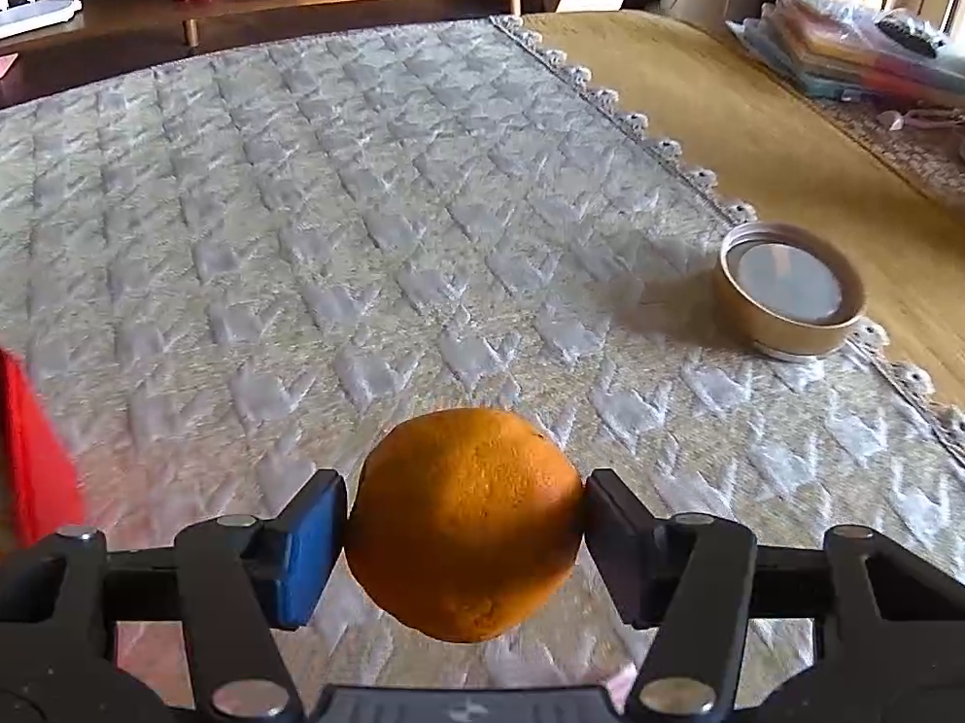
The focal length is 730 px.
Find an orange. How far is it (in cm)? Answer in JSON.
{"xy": [464, 524], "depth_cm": 12.9}
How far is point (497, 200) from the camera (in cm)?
37.7
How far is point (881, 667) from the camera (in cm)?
5.6
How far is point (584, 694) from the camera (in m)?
0.061
